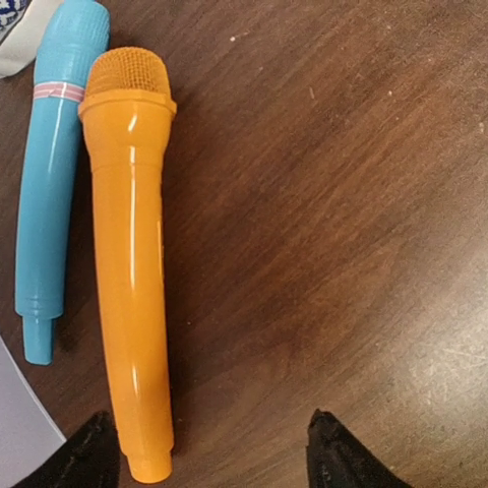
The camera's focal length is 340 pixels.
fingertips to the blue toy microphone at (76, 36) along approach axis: 13.1 cm
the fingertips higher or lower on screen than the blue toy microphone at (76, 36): Lower
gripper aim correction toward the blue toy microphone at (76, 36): Left: 7.8 cm; up: 13.5 cm
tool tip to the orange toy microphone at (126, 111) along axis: 9.4 cm
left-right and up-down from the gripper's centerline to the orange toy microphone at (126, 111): Left: 4.0 cm; up: 8.7 cm
